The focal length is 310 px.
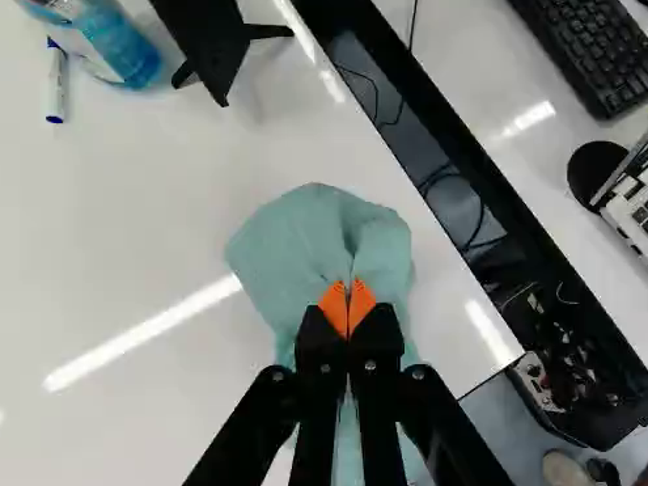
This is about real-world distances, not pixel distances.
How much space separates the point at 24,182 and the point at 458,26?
0.534m

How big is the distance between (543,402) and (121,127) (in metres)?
1.203

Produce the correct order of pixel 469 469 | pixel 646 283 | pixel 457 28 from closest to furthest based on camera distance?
pixel 469 469, pixel 646 283, pixel 457 28

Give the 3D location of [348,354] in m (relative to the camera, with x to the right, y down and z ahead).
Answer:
(0.011, 0.046, 0.130)

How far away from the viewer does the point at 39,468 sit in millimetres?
314

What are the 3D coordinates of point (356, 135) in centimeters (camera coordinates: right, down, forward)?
(3.8, -12.2, 35.4)

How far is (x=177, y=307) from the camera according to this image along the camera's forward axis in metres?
0.333

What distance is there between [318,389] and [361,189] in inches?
10.01

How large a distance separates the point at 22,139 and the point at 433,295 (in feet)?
1.624

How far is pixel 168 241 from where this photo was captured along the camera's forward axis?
1.134ft

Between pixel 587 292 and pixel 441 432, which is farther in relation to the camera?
pixel 587 292

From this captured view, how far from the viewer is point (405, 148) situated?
1.127 m

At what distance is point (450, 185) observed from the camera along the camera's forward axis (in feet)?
3.522

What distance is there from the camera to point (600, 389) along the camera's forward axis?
811 mm

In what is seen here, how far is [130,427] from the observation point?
0.316 meters

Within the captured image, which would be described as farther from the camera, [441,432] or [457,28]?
[457,28]

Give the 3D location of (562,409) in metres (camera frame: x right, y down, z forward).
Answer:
(0.701, 0.490, 0.867)

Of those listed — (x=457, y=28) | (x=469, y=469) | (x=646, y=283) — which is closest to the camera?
(x=469, y=469)

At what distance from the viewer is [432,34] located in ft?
1.199

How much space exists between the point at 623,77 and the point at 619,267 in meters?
0.214

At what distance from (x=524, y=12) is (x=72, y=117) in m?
0.545

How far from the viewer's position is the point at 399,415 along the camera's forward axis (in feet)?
0.389
